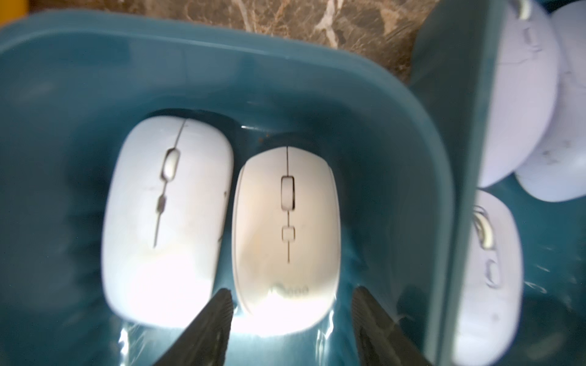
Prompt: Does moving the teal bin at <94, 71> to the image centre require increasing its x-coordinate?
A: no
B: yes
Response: B

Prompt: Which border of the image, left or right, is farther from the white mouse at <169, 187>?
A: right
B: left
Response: A

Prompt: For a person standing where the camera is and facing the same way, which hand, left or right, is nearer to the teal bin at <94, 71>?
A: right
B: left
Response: B

